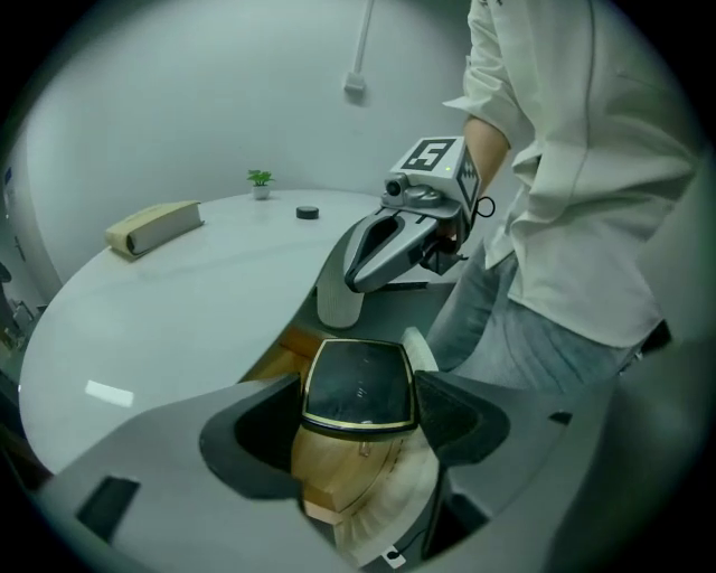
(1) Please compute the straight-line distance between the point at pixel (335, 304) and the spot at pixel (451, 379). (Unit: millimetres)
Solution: 910
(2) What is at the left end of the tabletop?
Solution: A thick yellowish book or book-like box
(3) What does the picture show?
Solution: A gripper holds a dark, gold-rimmed object beside a white table, while a person in a white shirt holds another gripper nearby.
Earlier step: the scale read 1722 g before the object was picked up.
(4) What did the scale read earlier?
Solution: The scale read 1722 g.
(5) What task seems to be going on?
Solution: Handling a dark, gold-rimmed object with a gripper
